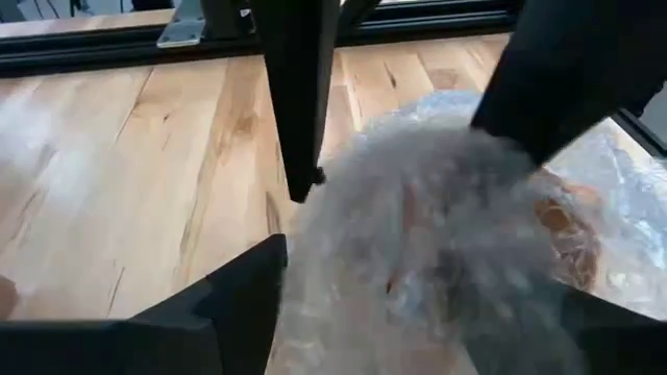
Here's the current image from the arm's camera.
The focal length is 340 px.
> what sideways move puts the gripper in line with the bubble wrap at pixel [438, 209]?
Right: 15 mm.
